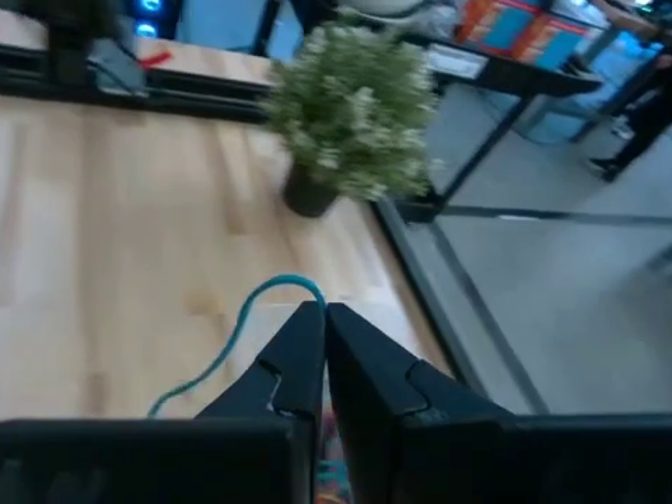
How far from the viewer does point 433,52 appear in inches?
48.69

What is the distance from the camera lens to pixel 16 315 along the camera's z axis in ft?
1.113

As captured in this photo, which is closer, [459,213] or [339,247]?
[339,247]

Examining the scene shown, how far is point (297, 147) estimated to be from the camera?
16.94 inches

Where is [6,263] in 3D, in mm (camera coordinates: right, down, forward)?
(-282, 10, 361)

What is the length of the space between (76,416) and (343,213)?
381 millimetres

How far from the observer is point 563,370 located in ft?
6.321

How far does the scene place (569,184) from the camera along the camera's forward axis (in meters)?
3.076

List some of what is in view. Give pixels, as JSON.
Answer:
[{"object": "blue band", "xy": [240, 321]}]

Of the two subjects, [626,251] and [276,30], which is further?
[626,251]

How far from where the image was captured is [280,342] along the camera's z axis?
83 mm

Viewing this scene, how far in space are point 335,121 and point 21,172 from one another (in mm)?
315

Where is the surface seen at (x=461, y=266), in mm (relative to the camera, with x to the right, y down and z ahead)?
(546, 65, 2079)

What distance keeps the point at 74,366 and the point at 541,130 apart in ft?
11.955

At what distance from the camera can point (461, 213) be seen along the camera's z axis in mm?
2359

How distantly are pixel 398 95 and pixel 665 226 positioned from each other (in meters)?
3.547

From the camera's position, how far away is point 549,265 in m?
2.378
